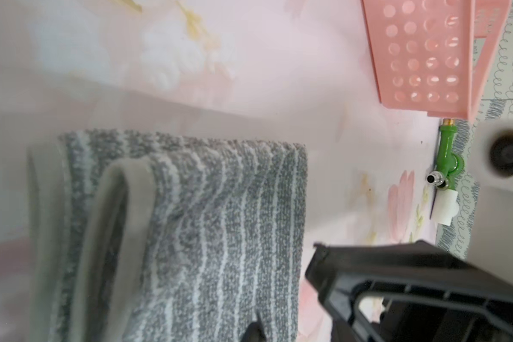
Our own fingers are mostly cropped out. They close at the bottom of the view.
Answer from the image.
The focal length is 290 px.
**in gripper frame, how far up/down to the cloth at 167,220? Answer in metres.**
It's 0.028 metres up in the gripper's frame.

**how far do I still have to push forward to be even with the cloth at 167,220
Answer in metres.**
About 0.022 metres along the axis.

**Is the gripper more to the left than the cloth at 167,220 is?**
nope

